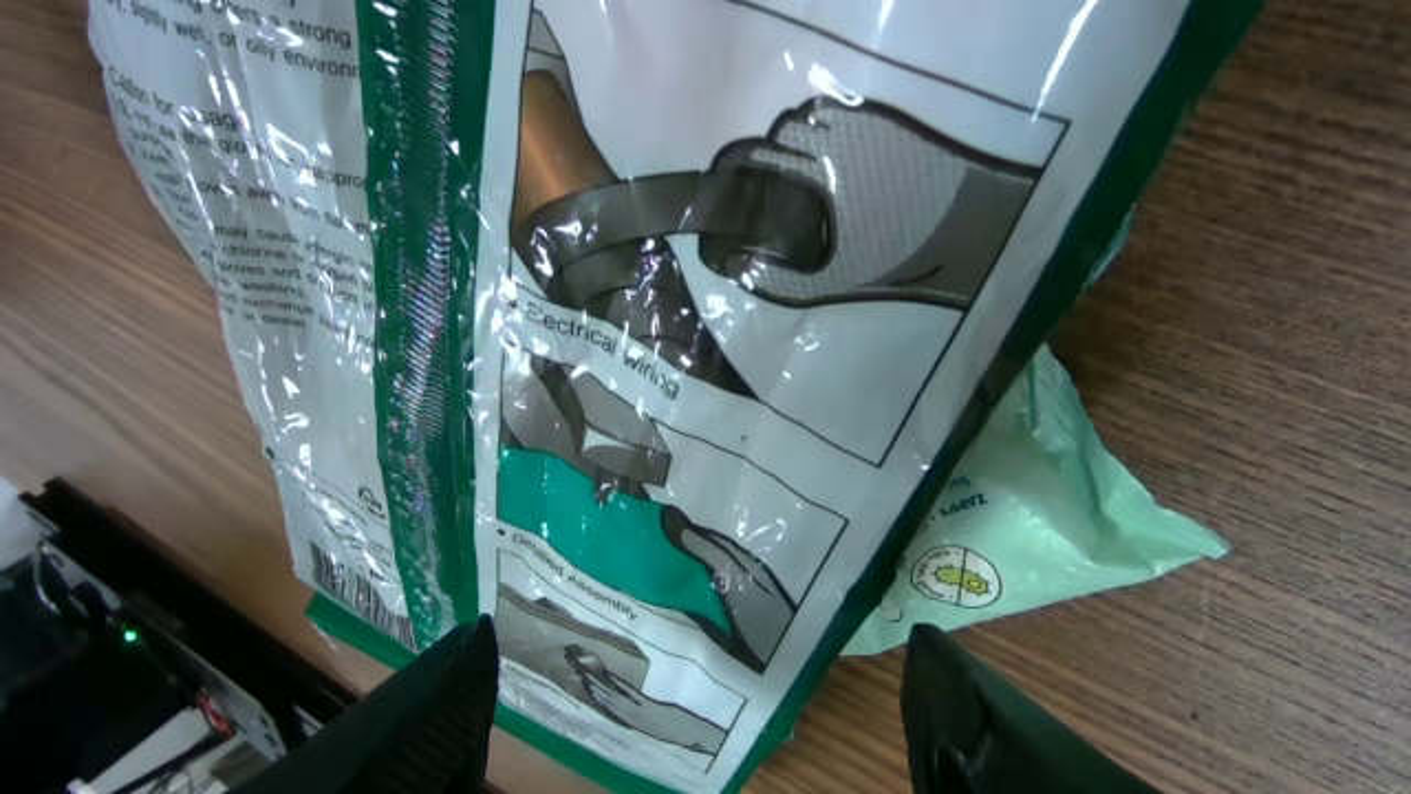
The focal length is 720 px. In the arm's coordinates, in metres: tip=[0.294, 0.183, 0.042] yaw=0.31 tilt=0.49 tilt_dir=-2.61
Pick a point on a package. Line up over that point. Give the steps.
Package: pixel (644, 256)
Where the gripper would land: (733, 601)
Error right in the image: about -0.011 m
Error up in the image: about 0.051 m
Image right, in the arm's axes = (cos(yaw), sin(yaw)) = (cos(0.31), sin(0.31)) = (0.952, 0.305)
Image up, in the arm's axes = (-sin(yaw), cos(yaw)) = (-0.305, 0.952)
Move = error right * image right + error up * image up = -0.011 * (0.952, 0.305) + 0.051 * (-0.305, 0.952) = (-0.026, 0.045) m
New position = tip + move = (0.294, 0.183) + (-0.026, 0.045) = (0.268, 0.228) m
Length of the move = sqrt((-0.026)^2 + 0.045^2) = 0.052 m
Already lined up (within 0.02 m)? 0.052 >= 0.02, so no
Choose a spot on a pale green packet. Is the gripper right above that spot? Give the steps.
Pale green packet: pixel (1046, 532)
Where the gripper would land: (733, 601)
Error right in the image: about 0.037 m
Error up in the image: about 0.016 m
Image right, in the arm's axes = (cos(yaw), sin(yaw)) = (cos(0.31), sin(0.31)) = (0.952, 0.305)
Image up, in the arm's axes = (-sin(yaw), cos(yaw)) = (-0.305, 0.952)
Move = error right * image right + error up * image up = 0.037 * (0.952, 0.305) + 0.016 * (-0.305, 0.952) = (0.030, 0.027) m
New position = tip + move = (0.294, 0.183) + (0.030, 0.027) = (0.324, 0.210) m
Length of the move = sqrt(0.030^2 + 0.027^2) = 0.040 m
Lined up (within 0.02 m)? 0.040 >= 0.02, so no
